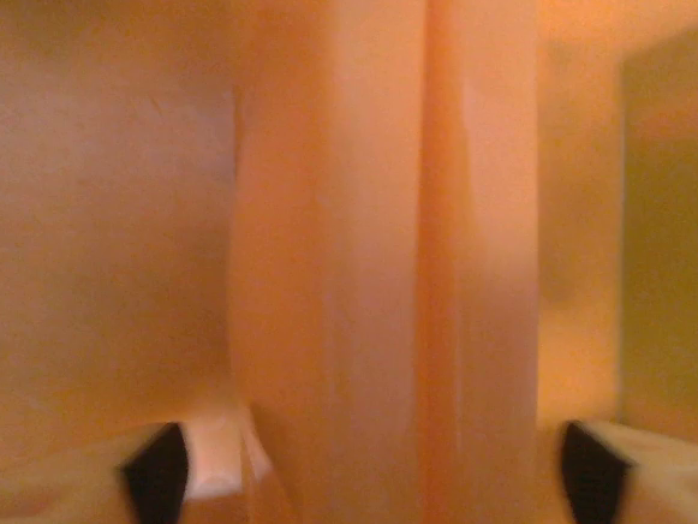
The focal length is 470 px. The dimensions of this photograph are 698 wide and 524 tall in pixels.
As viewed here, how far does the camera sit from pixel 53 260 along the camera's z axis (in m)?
0.098

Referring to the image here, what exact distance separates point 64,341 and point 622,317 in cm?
15.5

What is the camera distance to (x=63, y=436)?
0.099 meters

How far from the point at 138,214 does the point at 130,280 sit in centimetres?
1.4

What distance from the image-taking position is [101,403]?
0.101 metres

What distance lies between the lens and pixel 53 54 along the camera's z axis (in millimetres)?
97

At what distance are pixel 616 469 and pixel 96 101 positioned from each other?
0.385 ft

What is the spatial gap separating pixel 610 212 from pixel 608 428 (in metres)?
0.086

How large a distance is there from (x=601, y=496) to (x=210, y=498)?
8.3 centimetres

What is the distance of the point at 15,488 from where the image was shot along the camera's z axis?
2.67 inches

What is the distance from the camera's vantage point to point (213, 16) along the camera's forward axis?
0.348 ft

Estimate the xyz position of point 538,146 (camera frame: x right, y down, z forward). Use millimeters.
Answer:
(55, -34, 135)

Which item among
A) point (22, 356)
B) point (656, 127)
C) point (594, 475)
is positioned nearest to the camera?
point (594, 475)

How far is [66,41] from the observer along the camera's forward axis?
98mm

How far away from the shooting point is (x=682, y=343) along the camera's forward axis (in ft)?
0.422

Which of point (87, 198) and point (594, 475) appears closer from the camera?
point (594, 475)

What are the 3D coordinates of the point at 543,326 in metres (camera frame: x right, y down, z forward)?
(0.058, 0.019, 0.138)

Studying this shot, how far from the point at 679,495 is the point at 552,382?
83 millimetres

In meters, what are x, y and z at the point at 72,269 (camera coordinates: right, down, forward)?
(-0.058, 0.002, 0.099)

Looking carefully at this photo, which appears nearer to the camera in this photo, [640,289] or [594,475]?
[594,475]

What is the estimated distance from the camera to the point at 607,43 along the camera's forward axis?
142mm

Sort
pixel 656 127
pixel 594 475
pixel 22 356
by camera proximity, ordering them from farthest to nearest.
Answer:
pixel 656 127 > pixel 22 356 > pixel 594 475

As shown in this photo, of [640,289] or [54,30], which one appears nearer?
[54,30]
